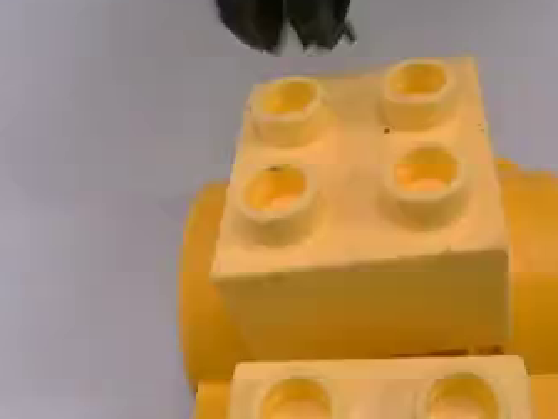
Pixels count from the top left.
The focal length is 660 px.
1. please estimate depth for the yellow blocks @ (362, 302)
around 7.1cm
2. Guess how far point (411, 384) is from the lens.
around 6.6cm
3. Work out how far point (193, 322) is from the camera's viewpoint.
around 9.0cm
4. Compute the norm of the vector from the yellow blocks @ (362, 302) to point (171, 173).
around 8.4cm
